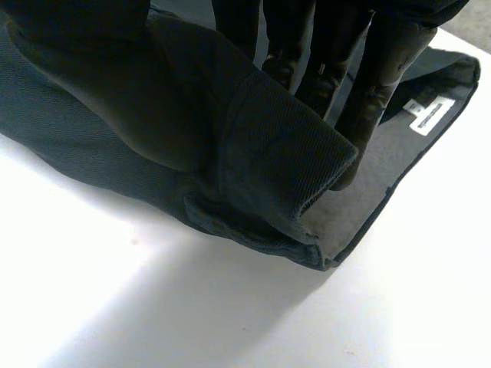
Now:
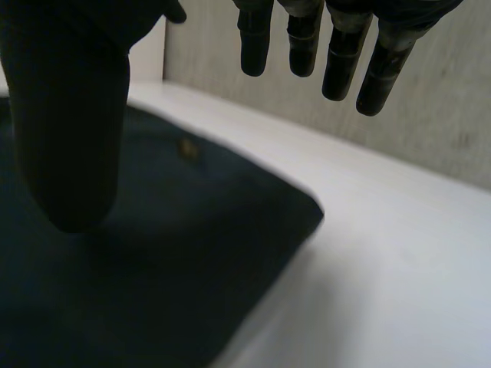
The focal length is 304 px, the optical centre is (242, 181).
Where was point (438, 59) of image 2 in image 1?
out of view
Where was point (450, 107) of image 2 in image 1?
out of view
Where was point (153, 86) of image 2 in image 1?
out of view
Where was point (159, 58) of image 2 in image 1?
out of view
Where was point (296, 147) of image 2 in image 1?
out of view
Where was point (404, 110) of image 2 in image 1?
out of view
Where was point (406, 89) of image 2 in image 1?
out of view
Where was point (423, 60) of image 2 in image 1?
out of view
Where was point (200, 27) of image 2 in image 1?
out of view
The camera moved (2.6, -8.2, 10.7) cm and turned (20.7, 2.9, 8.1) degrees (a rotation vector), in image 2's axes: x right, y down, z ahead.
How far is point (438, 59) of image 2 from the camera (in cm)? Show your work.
In image 1: out of view, so can't triangulate
Depth by eye ≈ 51.6 cm
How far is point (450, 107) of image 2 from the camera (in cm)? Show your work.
In image 1: out of view, so can't triangulate
Depth by eye ≈ 52.4 cm
